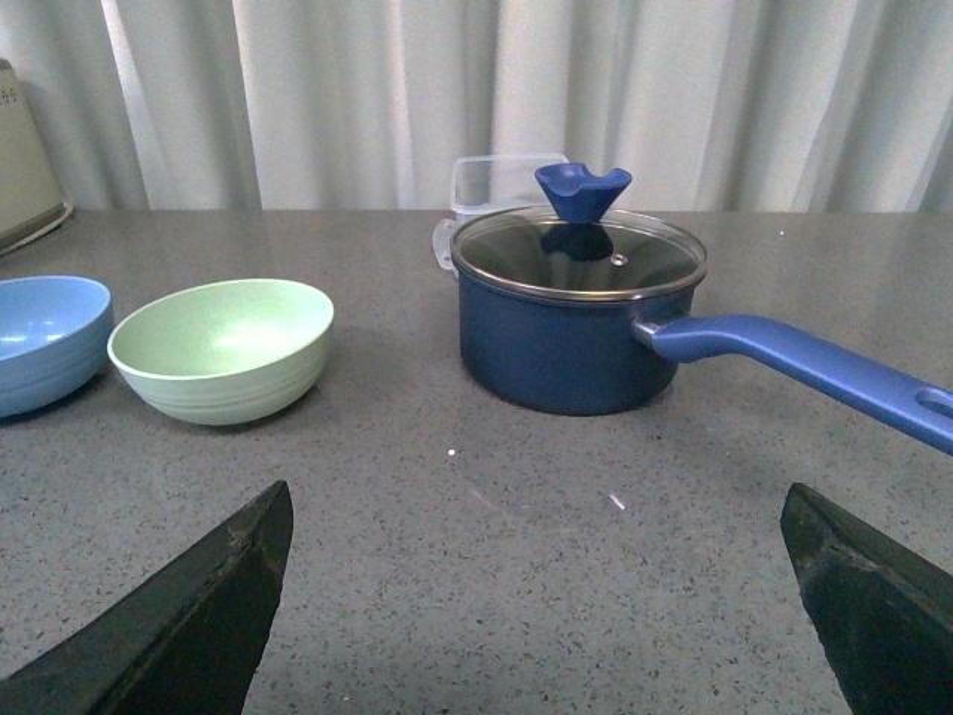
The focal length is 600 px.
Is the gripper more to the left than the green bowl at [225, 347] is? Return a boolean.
False

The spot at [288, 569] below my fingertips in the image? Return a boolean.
True

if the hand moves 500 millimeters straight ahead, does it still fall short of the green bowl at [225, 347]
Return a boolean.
False

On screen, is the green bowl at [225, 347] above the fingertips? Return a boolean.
True

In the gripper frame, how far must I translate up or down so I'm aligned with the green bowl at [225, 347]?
137 millimeters down

